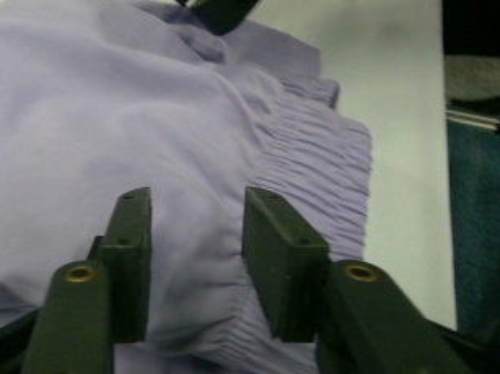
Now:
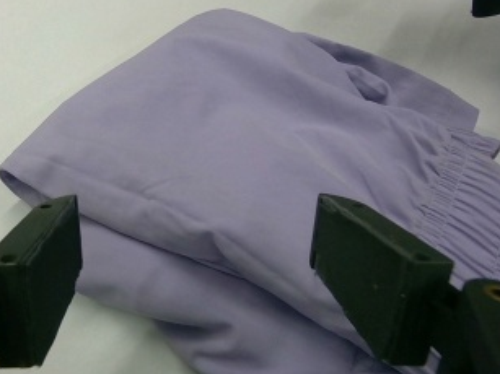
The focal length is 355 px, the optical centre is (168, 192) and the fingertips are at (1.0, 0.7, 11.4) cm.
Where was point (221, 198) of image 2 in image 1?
[18, 230]
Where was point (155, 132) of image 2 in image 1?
out of view
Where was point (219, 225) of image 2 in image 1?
[11, 269]
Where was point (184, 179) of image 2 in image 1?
out of view
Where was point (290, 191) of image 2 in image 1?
[107, 197]
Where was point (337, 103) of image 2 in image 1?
[163, 74]
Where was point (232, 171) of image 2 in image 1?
[38, 189]
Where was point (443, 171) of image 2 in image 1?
[277, 131]
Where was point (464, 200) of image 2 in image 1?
[300, 161]
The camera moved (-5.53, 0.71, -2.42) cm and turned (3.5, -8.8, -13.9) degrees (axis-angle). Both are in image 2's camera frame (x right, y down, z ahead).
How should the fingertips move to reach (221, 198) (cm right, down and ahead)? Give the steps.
Match in image 1: (18, 230)
Lens distortion: small
With the camera's turn undone = (18, 230) rotated by (-3.5, 8.8, 13.9) degrees = (71, 220)
Shift in x = 71 − 221 = -150 px
Pixels from centre = 71 − 168 = -97 px
Depth = (focal length × move right − pixels from centre × move ahead) / shift = (355 × (-5.53) − (-97) × (-2.42)) / (-150) = (-1963.15 − 234.74) / (-150) = -2197.89 / (-150) = 14.7 cm
Right of the camera = (x − centre x) × depth / focal length = (221 − 168) × 14.7 / 355 = 2.2 cm
Down from the camera = (y − centre y) × depth / focal length = (198 − 192) × 14.7 / 355 = 0.2 cm
From the fingertips = (right, down, depth) − fingertips = (2.2, 0.2, 14.7) − (1.0, 0.7, 11.4) = (1.2, -0.5, 3.3) cm
Would the fingertips close on that exact spot? no
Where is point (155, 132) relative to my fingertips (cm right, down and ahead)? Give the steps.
Match in image 1: out of view, so can't triangulate
Depth by eye ≈ 17.6 cm
Right of the camera = (x − centre x) × depth / focal length = (155 − 168) × 17.6 / 355 = -0.6 cm
Down from the camera = (y − centre y) × depth / focal length = (132 − 192) × 17.6 / 355 = -3.0 cm
From the fingertips = (right, down, depth) − fingertips = (-0.6, -3.0, 17.6) − (1.0, 0.7, 11.4) = (-1.6, -3.7, 6.2) cm
Would the fingertips close on that exact spot? no
